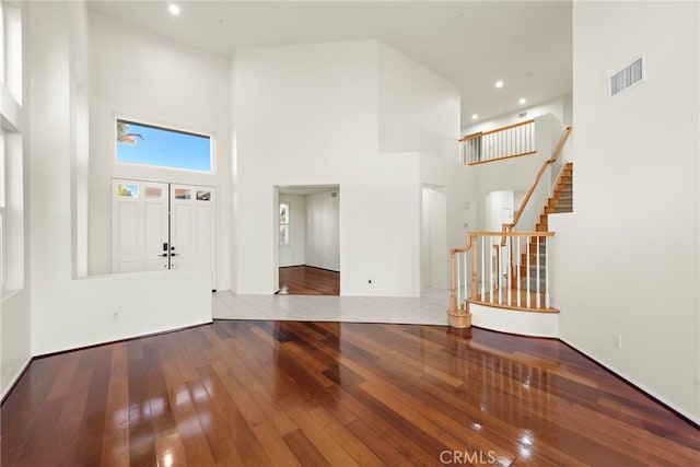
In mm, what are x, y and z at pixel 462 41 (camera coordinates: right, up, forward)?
(2207, 3790, 5828)

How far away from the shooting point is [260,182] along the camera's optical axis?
5910 mm

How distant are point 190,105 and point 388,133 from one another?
3.97 meters

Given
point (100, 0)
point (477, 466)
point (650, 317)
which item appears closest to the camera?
point (477, 466)

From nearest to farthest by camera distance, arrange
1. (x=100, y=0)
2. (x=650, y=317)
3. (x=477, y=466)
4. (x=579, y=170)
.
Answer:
(x=477, y=466)
(x=650, y=317)
(x=579, y=170)
(x=100, y=0)

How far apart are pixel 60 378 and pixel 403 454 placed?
3014 mm

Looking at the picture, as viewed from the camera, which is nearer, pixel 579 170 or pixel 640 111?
pixel 640 111

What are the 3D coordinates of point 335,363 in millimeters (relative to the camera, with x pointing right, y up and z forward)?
(-143, -1263, 2873)

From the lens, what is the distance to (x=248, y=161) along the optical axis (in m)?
5.89

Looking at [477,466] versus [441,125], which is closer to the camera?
[477,466]

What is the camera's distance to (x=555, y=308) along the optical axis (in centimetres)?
352

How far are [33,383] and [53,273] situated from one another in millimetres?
1109

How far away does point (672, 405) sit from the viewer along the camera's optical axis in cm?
213

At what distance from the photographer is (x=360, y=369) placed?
9.05ft

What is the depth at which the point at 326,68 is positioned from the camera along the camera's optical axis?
582 centimetres

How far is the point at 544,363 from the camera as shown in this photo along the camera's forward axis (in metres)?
2.87

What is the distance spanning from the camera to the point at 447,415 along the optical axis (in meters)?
2.07

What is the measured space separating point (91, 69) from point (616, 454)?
7723mm

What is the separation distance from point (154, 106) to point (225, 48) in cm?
181

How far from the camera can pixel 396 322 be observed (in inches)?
162

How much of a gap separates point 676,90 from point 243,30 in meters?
5.98

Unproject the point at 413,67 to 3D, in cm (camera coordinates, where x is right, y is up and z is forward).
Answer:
(141, 366, 652)

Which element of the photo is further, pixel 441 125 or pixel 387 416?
pixel 441 125
